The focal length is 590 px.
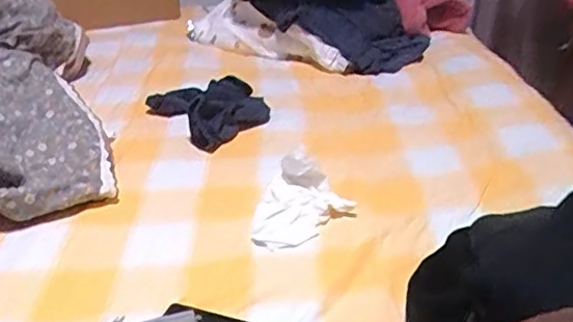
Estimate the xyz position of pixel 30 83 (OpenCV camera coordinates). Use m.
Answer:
(-0.436, -0.132, 1.003)

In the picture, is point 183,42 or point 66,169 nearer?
point 66,169

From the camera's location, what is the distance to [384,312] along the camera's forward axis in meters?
0.60

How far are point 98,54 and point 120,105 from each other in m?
0.27

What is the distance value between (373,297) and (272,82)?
2.359 feet

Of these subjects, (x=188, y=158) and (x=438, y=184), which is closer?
(x=438, y=184)

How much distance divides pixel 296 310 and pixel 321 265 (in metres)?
0.07

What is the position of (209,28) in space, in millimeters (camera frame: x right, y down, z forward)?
(-191, -327, 1456)

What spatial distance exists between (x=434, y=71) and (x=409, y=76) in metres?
0.08

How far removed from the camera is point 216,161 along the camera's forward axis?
910mm

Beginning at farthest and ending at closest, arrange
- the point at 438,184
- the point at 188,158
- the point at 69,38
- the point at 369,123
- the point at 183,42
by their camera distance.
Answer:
the point at 183,42, the point at 69,38, the point at 369,123, the point at 188,158, the point at 438,184

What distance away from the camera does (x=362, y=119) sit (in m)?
1.06

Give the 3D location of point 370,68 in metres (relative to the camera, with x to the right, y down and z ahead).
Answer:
(0.175, -0.194, 1.231)

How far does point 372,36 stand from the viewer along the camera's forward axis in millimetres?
1246

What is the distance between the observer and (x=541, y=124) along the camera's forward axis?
0.90 m

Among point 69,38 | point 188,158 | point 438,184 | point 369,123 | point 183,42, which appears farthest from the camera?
point 183,42

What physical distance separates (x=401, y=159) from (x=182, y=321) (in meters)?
0.47

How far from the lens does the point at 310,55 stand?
1.27 m

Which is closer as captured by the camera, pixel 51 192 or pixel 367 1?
pixel 51 192

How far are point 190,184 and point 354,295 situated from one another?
0.31 metres

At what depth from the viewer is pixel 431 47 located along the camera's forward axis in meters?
1.32

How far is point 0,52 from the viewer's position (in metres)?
1.01

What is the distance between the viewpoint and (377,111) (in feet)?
3.46
